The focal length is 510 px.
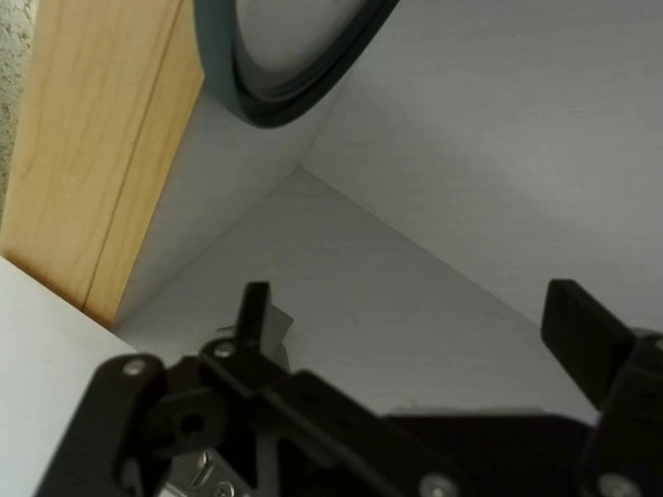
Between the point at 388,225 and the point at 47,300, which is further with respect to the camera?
the point at 388,225

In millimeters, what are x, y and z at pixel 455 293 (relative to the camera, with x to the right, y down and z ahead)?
(109, 39, 449)

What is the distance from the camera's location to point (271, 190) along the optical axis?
0.417m

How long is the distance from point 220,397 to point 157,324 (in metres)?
0.185

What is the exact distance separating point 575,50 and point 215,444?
0.368 meters

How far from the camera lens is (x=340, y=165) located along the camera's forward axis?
1.459 ft

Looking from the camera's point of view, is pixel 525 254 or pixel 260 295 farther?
pixel 525 254

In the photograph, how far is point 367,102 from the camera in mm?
413

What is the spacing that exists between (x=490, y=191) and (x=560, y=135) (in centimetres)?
6.6

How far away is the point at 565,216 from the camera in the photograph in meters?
0.420

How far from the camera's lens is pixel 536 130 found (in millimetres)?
395

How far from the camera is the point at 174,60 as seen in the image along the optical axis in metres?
0.172

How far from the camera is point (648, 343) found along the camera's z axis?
122mm

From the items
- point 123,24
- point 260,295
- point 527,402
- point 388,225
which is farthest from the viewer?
point 388,225

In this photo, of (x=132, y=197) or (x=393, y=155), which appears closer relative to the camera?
(x=132, y=197)

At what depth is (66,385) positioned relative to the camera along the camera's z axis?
212 millimetres

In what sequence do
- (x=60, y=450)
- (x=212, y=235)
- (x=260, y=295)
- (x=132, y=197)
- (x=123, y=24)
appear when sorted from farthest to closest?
(x=212, y=235) → (x=132, y=197) → (x=123, y=24) → (x=260, y=295) → (x=60, y=450)

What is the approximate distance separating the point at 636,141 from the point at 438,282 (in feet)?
0.602

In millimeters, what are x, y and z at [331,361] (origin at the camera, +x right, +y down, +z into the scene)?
(0, 78, 350)

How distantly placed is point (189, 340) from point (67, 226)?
0.327 ft

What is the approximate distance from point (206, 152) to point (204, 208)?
0.058m

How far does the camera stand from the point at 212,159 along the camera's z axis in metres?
0.229

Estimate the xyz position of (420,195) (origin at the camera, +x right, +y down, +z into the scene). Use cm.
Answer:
(7.7, -4.6, 44.0)
